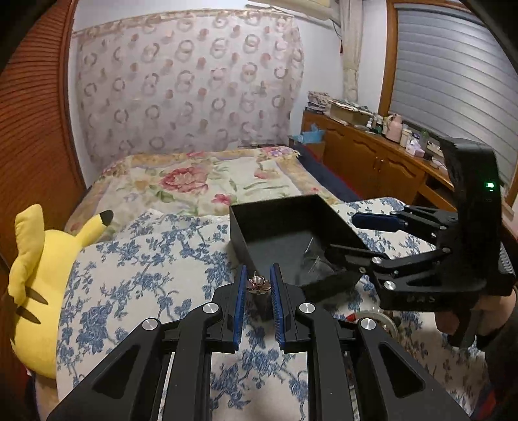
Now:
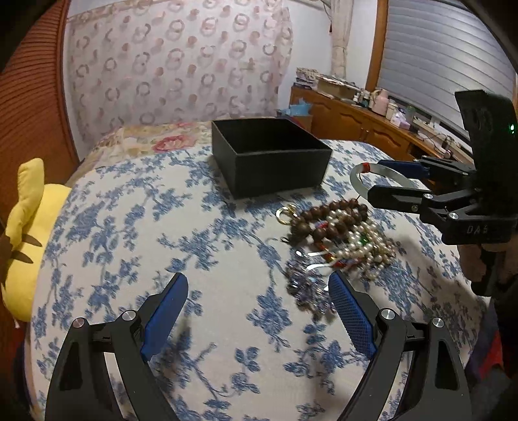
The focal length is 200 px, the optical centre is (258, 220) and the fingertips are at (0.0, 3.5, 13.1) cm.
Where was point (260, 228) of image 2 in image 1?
[291, 359]
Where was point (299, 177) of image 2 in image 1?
[329, 285]
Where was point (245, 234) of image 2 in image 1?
[277, 370]
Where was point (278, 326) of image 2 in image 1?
out of view
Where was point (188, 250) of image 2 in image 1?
[219, 388]
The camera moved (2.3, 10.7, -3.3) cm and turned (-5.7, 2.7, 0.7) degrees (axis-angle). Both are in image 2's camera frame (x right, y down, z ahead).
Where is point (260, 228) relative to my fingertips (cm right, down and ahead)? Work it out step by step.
In image 1: (291, 359)
Lens distortion: too large to triangulate
Depth ≈ 19.9 cm
Right of the camera = (x - centre x) * depth / focal length = (260 - 258) * 19.9 / 200 = 0.2 cm
Down from the camera = (y - centre y) * depth / focal length = (228 - 220) * 19.9 / 200 = 0.8 cm
From the fingertips = (right, down, depth) - fingertips = (0.2, 0.8, 19.9) - (0.0, 3.5, 13.1) = (0.2, -2.7, 6.8) cm
Between the fingers? no
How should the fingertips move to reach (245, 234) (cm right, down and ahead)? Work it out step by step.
In image 1: (277, 370)
Lens distortion: too large to triangulate
Depth ≈ 19.1 cm
Right of the camera = (x - centre x) * depth / focal length = (245 - 258) * 19.1 / 200 = -1.2 cm
Down from the camera = (y - centre y) * depth / focal length = (234 - 220) * 19.1 / 200 = 1.3 cm
From the fingertips = (right, down, depth) - fingertips = (-1.2, 1.3, 19.1) - (0.0, 3.5, 13.1) = (-1.2, -2.2, 6.0) cm
Between the fingers? no
